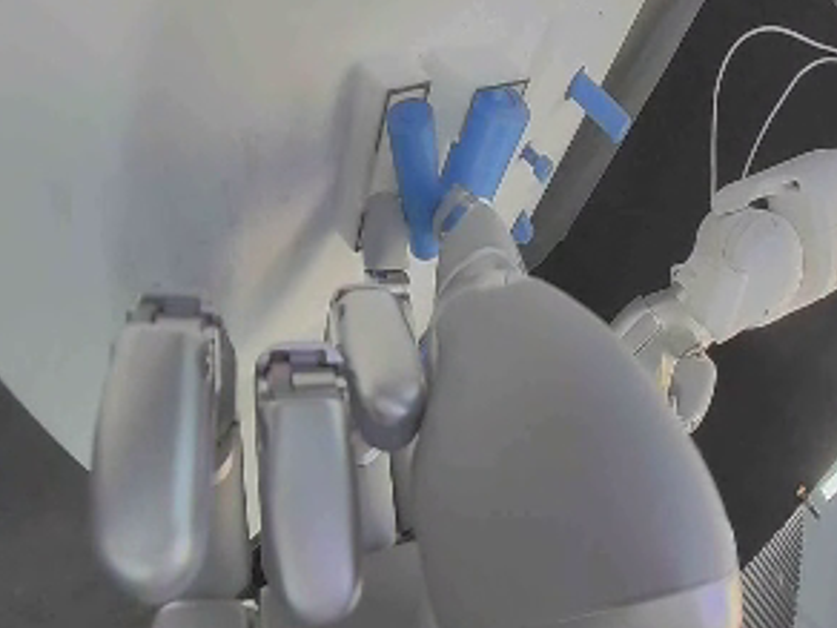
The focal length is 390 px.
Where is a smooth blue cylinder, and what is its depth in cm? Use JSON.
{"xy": [494, 124], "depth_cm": 12.7}
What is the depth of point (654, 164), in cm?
66.8
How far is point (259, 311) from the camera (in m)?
0.132
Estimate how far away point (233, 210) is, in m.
0.095
